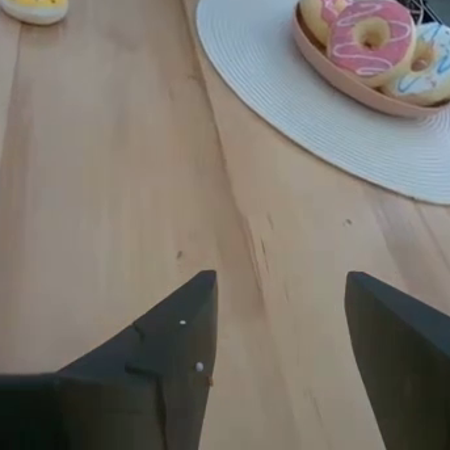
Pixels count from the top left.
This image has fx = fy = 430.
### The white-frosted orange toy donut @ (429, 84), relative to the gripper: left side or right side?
I'm going with right.

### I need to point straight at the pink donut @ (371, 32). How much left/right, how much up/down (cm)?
That's 10.4 cm to the right and 7.8 cm up.

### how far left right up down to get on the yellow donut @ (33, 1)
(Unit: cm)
Just 16.8 cm to the left and 9.5 cm up.

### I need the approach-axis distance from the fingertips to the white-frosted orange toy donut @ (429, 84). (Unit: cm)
Roughly 32.0 cm.

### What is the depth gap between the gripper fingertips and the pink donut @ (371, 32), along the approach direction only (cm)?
Something like 33.7 cm.

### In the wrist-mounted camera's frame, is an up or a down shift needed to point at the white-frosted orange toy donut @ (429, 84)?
Up, in the camera frame.

